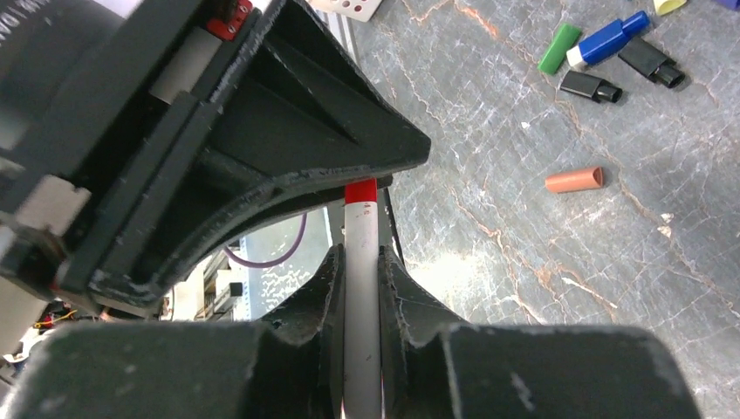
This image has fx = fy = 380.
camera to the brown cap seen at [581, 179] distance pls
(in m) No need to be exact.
about 0.22 m
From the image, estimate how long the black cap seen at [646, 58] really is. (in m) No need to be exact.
about 0.03 m
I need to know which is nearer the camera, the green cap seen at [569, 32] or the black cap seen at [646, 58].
the black cap
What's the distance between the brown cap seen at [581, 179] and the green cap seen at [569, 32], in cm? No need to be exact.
about 9 cm
